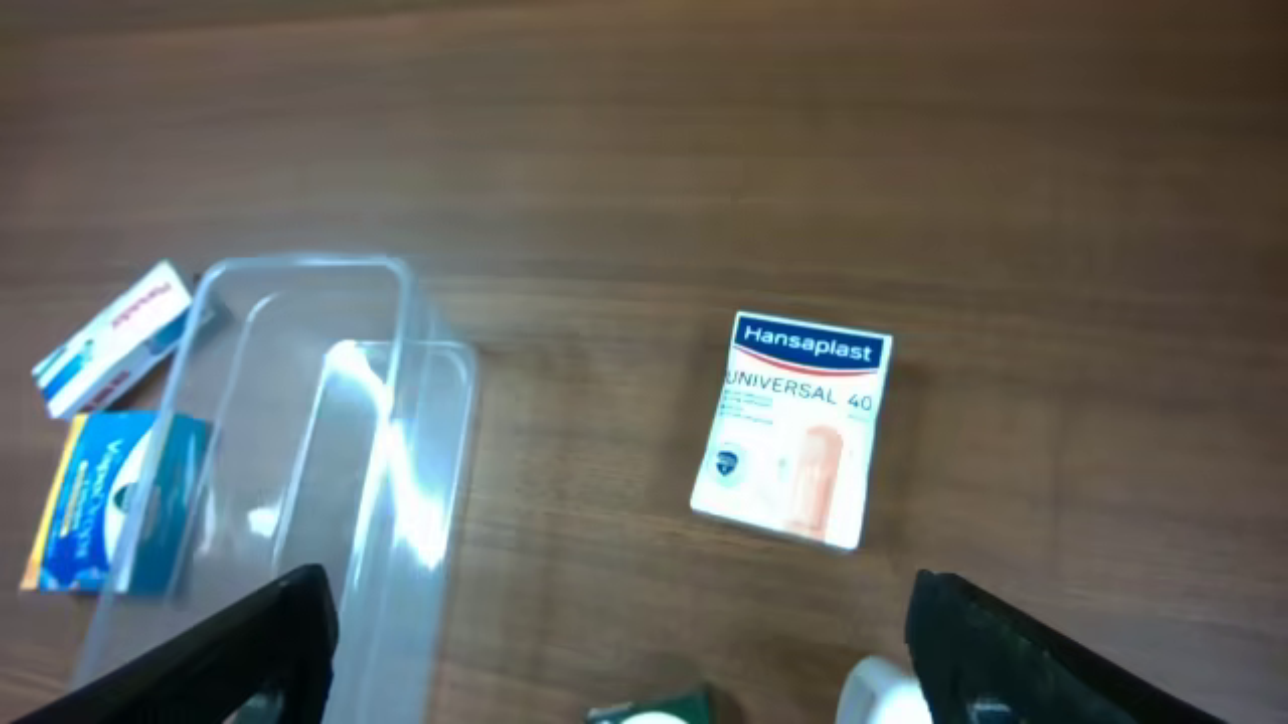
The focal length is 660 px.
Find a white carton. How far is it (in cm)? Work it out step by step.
Location: (779, 483)
Opposite edges: (773, 530), (808, 322)
Span in the image = √((808 - 773)² + (530 - 322)²) = 211 px
True span ≈ 10.6 cm
Distance = focal length · true span / span in the image = 660 · 10.6 / 211 = 33.2 cm
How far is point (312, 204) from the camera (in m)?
0.478
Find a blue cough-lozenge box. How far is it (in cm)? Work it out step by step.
Location: (95, 489)
Opposite edges: (93, 590), (147, 413)
Span in the image = √((147 - 93)² + (590 - 413)²) = 185 px
True span ≈ 10.7 cm
Distance = focal length · true span / span in the image = 660 · 10.7 / 185 = 38.2 cm
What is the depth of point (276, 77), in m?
0.530
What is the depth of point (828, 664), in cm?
31.8
